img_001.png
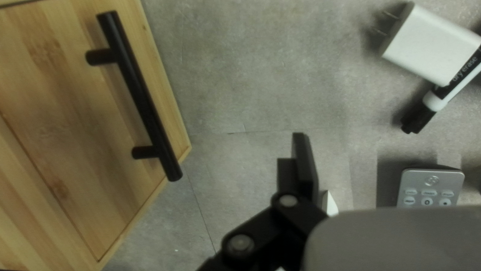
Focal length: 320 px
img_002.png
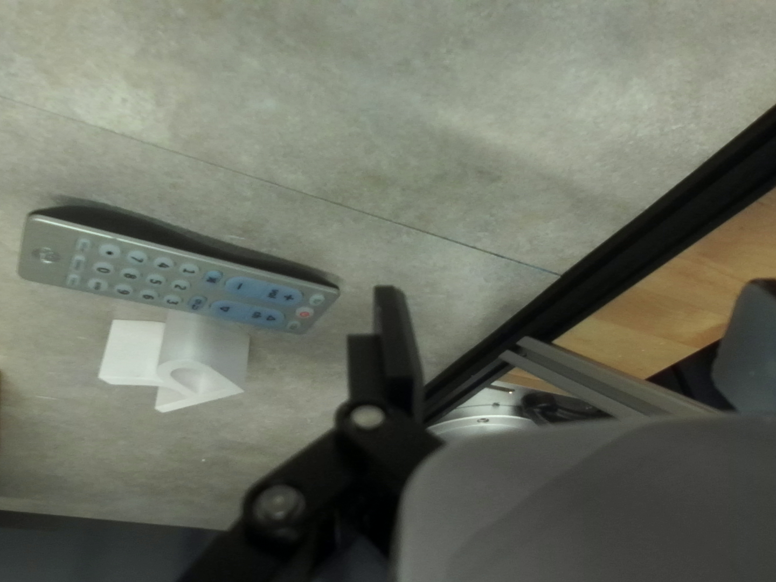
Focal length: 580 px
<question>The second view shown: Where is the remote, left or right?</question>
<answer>left</answer>
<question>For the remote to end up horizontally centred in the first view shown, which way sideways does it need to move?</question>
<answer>left</answer>
